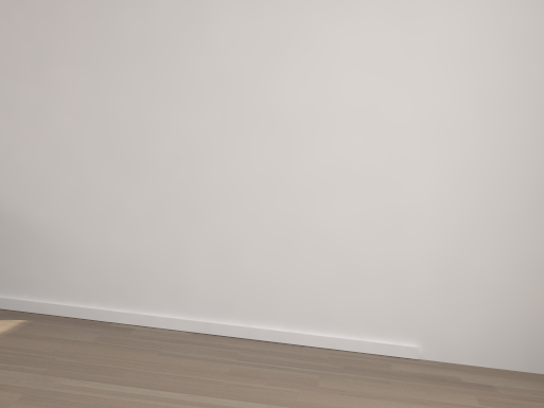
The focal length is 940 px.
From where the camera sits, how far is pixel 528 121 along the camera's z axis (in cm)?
487

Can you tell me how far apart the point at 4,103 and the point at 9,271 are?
3.03ft

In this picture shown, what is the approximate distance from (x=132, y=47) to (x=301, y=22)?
90 centimetres

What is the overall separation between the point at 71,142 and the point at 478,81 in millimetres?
2152

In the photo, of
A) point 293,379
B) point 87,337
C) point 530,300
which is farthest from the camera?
point 530,300

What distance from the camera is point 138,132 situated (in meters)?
5.00

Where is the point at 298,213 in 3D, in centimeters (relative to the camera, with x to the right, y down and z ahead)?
(14, 5, 496)

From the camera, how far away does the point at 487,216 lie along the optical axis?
4.90 meters

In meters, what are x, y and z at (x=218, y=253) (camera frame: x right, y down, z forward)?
(-0.28, 0.27, 5.00)

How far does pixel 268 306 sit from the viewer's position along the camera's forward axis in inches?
196

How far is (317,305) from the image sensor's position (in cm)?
497

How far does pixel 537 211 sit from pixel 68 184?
2451mm

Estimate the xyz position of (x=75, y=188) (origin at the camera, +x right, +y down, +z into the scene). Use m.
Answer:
(-1.06, -0.09, 5.03)

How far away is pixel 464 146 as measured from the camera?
4.89 m

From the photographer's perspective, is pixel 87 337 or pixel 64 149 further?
pixel 64 149

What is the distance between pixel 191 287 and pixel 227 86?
3.57 ft

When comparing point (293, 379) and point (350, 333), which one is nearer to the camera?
point (293, 379)

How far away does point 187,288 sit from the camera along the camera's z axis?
501 centimetres

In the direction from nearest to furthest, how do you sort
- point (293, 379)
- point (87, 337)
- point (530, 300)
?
point (293, 379)
point (87, 337)
point (530, 300)

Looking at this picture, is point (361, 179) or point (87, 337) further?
point (361, 179)

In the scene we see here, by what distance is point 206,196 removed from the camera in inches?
196

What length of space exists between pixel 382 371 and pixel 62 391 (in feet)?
5.47

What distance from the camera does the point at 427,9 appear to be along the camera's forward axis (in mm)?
4873
